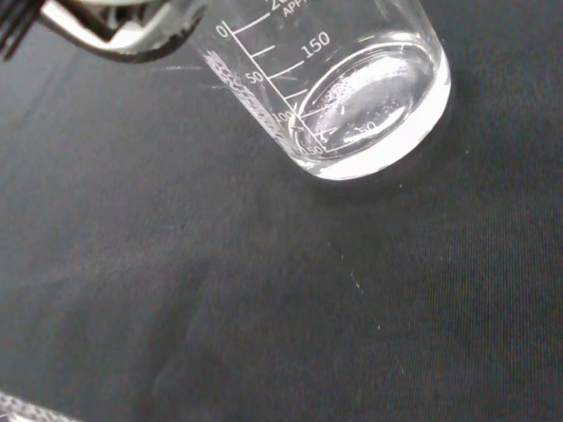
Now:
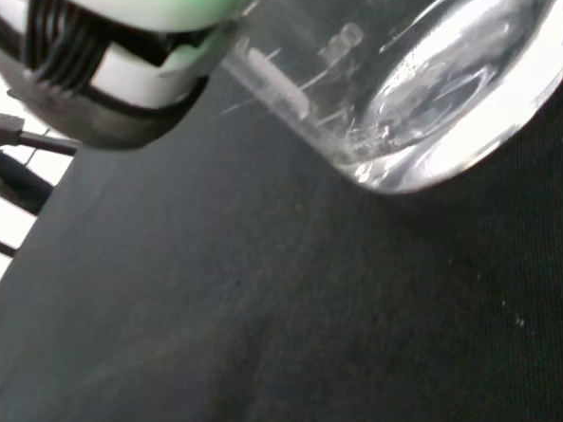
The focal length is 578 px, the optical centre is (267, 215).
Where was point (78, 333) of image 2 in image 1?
[24, 236]
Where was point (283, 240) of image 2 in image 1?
[220, 202]
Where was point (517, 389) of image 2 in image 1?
[351, 319]
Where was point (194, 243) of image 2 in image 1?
[141, 184]
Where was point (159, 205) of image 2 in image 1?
[101, 138]
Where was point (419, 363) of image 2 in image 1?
[303, 300]
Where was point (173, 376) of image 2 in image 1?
[129, 285]
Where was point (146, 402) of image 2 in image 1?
[106, 301]
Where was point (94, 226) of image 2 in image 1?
[25, 136]
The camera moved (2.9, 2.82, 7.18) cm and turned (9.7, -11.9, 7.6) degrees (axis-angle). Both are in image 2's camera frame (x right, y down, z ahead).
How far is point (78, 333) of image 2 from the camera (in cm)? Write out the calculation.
Match in image 1: (24, 236)
Lens distortion: small
Without the rotation = (24, 236) rotated by (-9.7, 11.9, -7.6) degrees = (163, 355)
Disparity in x = 163 - 78 = 85 px
Pixels from centre = 163 - 267 = -104 px
Depth = (focal length * move right - pixels from centre * move ahead) / disparity = (578 * 2.9 - (-104) * 7.18) / 85 = (1676.2 - (-746.72)) / 85 = 2422.92 / 85 = 28.5 cm
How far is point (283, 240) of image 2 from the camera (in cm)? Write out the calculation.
Match in image 1: (220, 202)
Lens distortion: small
Without the rotation = (220, 202) rotated by (-9.7, 11.9, -7.6) degrees = (346, 299)
Disparity in x = 346 - 283 = 63 px
Pixels from centre = 346 - 267 = 79 px
Depth = (focal length * move right - pixels from centre * move ahead) / disparity = (578 * 2.9 - 79 * 7.18) / 63 = (1676.2 - 567.22) / 63 = 1108.98 / 63 = 17.6 cm
